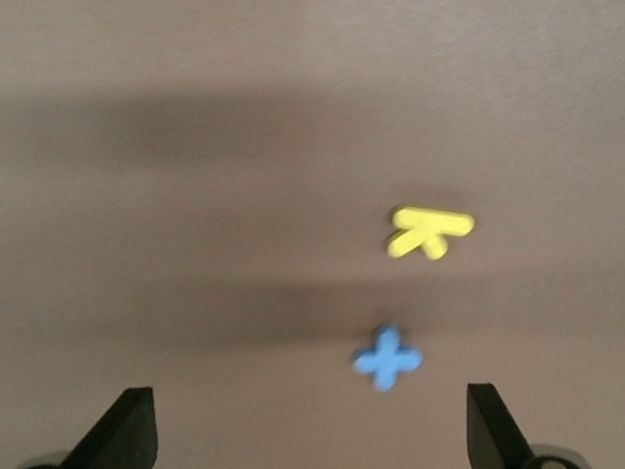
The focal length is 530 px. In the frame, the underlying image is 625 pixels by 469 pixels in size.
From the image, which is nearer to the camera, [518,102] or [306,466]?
[518,102]

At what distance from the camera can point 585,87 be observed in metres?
0.21

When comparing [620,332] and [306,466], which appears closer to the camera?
[620,332]

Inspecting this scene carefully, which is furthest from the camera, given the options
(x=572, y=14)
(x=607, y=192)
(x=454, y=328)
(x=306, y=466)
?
(x=306, y=466)

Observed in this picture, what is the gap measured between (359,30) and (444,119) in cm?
5.2

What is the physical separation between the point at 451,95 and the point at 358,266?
0.09m

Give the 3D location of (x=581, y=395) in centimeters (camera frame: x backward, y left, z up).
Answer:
(-25.8, -13.3, -8.0)

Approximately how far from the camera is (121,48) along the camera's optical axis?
0.723 ft

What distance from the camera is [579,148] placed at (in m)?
0.22

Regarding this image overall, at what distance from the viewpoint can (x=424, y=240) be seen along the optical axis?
0.23 metres

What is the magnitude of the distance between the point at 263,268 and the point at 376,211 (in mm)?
58

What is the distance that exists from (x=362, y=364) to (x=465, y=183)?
9.7cm

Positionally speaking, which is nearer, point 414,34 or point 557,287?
point 414,34

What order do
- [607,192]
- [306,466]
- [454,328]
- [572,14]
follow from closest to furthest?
1. [572,14]
2. [607,192]
3. [454,328]
4. [306,466]

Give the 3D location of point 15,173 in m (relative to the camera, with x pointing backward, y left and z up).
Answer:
(-0.239, 0.130, 0.027)

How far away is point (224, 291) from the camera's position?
0.823 feet

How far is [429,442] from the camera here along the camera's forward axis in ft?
0.89

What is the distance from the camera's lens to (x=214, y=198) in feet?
0.78

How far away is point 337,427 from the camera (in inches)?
10.62

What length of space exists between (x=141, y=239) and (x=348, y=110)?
11.0 cm

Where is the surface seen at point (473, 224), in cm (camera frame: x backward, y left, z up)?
(-23.4, -7.2, 0.5)

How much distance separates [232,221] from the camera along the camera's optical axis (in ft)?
0.79

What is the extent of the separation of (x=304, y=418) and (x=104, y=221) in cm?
13.5
